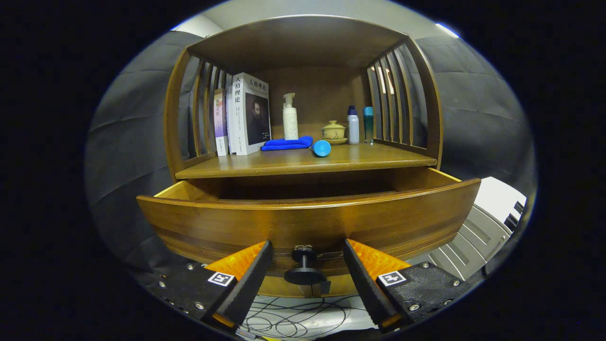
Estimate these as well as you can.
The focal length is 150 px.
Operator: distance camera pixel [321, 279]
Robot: about 106 mm
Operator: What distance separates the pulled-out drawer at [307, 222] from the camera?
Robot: about 127 mm
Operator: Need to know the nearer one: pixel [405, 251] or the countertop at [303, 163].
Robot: pixel [405, 251]
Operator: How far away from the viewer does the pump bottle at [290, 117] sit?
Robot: about 429 mm
